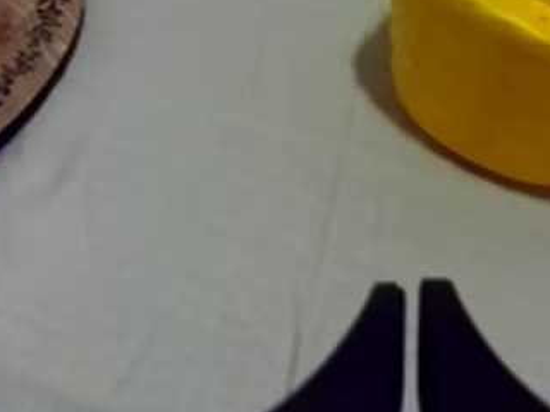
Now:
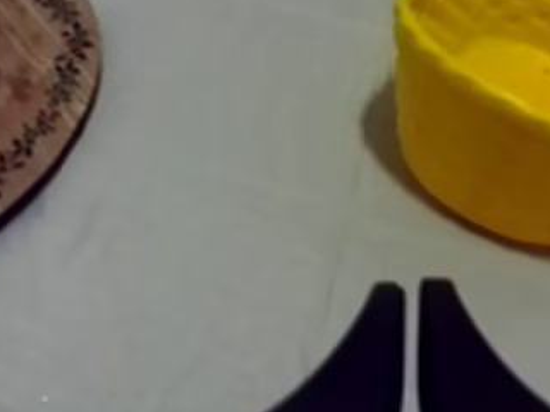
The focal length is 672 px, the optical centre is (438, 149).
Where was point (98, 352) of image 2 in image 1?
[76, 295]
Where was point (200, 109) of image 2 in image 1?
[186, 50]
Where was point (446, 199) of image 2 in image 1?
[444, 138]
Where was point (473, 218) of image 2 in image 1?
[473, 158]
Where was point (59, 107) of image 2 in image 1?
[39, 47]
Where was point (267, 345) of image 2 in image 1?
[257, 287]
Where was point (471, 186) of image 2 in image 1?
[471, 121]
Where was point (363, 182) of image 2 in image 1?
[357, 122]
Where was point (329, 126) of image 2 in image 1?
[320, 67]
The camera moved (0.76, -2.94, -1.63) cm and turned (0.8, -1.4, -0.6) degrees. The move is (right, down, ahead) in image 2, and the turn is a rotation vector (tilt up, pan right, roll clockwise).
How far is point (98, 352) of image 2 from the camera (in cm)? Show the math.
Match in image 1: (76, 295)
Lens distortion: too large to triangulate
Estimated depth ≈ 27.1 cm
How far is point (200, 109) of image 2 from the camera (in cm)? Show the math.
Match in image 1: (186, 50)
Lens distortion: too large to triangulate
Estimated depth ≈ 38.8 cm
